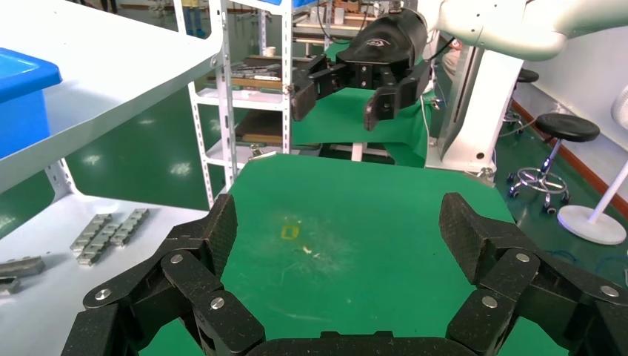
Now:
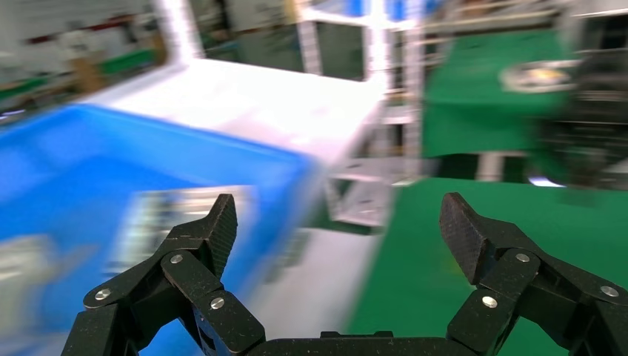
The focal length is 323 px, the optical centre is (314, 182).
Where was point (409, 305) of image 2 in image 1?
hidden
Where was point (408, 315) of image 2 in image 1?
hidden
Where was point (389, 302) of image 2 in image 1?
hidden
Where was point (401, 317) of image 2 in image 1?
hidden
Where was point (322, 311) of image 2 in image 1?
hidden
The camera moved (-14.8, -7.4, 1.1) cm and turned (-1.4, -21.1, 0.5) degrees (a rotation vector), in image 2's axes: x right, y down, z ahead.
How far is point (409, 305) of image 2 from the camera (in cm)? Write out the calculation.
In image 1: hidden, so can't triangulate
Depth by eye ≈ 51.6 cm
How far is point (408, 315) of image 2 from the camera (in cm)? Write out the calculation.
In image 1: hidden, so can't triangulate
Depth by eye ≈ 50.2 cm
